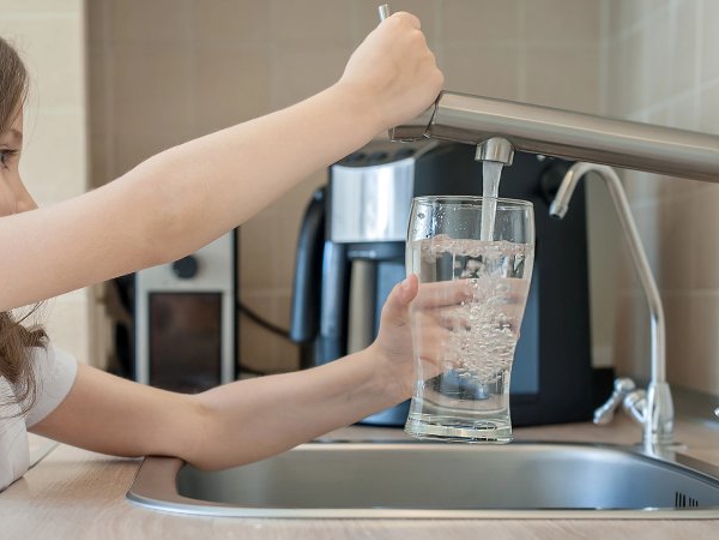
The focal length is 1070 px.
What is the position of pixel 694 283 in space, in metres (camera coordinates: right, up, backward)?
(0.43, -0.02, -1.39)

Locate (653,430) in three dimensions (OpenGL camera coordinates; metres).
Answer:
(0.29, -0.16, -1.07)

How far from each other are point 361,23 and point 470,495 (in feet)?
3.19

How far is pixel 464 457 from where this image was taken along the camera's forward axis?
3.49 ft

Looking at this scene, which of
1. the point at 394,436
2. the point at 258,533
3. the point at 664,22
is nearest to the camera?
the point at 258,533

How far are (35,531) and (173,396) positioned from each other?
0.35 m

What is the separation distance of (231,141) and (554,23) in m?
1.22

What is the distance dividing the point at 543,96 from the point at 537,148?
1055mm

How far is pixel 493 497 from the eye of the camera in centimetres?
105

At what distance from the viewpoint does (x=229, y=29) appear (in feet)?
5.85

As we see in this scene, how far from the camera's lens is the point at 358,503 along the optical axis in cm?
106

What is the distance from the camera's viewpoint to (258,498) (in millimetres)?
1078

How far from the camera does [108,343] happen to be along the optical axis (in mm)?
1638

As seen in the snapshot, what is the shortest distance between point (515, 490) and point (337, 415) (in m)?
0.20

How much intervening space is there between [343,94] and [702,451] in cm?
54

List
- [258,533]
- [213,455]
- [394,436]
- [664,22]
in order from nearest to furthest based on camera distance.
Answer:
[258,533]
[213,455]
[394,436]
[664,22]

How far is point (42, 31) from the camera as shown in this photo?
1497 millimetres

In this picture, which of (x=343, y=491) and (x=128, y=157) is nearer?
(x=343, y=491)

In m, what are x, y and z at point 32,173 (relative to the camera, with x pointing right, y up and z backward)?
(-0.46, 0.14, -1.50)

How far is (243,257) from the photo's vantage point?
179 cm

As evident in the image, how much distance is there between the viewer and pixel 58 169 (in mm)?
1503

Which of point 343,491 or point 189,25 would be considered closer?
point 343,491
